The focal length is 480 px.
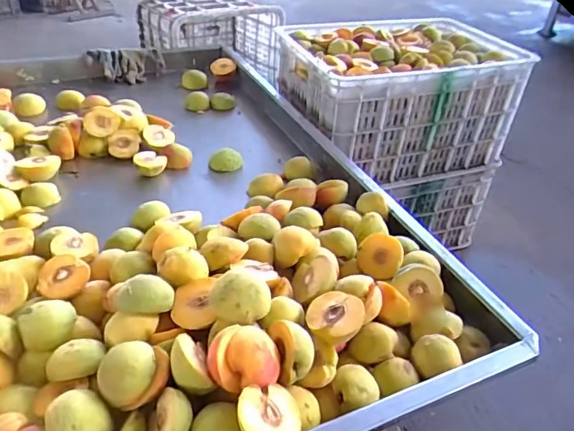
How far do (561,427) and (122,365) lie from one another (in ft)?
3.161

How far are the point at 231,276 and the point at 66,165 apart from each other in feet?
1.818

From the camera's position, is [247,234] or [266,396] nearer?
[266,396]

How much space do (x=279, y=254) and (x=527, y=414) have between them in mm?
752

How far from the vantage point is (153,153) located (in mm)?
899

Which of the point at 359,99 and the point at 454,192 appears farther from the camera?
the point at 454,192

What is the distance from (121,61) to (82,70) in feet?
0.326

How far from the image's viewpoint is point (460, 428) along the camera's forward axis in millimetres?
995

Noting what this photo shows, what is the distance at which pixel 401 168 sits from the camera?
123.4cm

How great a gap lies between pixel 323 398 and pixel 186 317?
0.545ft

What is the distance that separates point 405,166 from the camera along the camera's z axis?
1.235 m

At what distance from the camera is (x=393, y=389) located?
0.515m

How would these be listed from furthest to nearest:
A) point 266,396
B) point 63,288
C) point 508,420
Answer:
point 508,420 → point 63,288 → point 266,396

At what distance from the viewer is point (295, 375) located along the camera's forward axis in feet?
1.549

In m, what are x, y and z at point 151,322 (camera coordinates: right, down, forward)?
(-0.144, 0.114, 0.516)

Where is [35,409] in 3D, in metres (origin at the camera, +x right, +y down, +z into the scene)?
(-0.238, 0.183, 0.459)

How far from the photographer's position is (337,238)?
678mm

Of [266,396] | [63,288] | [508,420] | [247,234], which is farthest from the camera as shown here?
[508,420]

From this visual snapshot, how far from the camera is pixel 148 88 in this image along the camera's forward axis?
51.27 inches

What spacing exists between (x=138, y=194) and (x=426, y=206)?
0.868 m

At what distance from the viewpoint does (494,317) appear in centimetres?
61.0

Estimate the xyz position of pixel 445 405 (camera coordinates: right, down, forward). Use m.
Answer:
(0.331, 0.399, 1.015)
